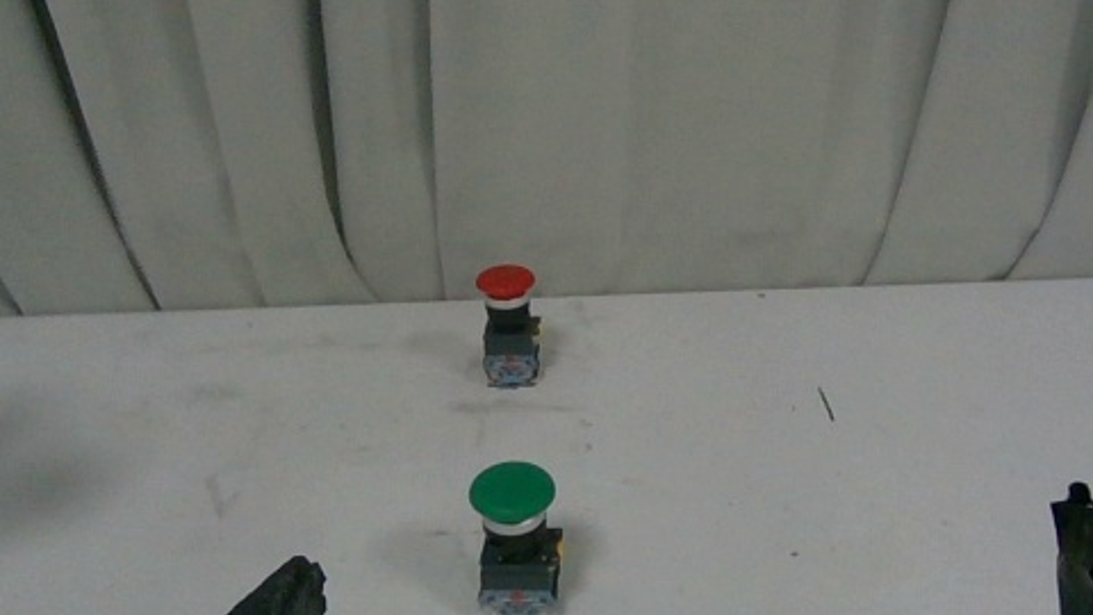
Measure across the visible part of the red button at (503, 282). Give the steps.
Actual size ≈ 3.7 cm
Edges: (477, 282), (533, 282)
Size in pixels = 533 − 477 = 56 px
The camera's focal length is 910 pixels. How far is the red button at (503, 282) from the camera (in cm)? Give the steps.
Distance = focal length × actual size / size in pixels = 910 × 3.7 / 56 = 60.1 cm
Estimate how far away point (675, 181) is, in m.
0.66
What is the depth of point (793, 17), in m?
0.60
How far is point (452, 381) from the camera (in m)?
0.62
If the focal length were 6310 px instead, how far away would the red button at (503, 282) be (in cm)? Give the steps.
Distance = focal length × actual size / size in pixels = 6310 × 3.7 / 56 = 416.9 cm
